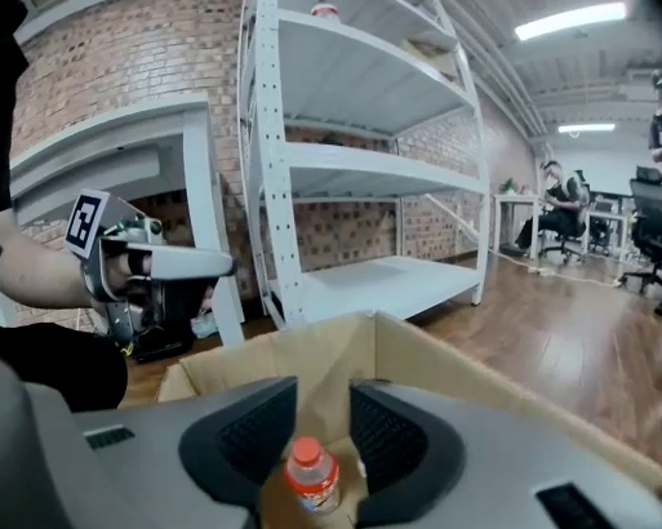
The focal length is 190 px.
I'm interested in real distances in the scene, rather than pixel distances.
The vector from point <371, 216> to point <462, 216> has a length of 46.6 inches.
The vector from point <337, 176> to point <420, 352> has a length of 17.9 inches.
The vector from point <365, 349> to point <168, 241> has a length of 39.6 inches.
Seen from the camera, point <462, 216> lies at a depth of 68.1 inches.
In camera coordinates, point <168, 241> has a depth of 30.6 inches.
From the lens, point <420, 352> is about 8.9 inches away.
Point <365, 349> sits 12.0 inches from the camera.
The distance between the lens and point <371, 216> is 47.9 inches.
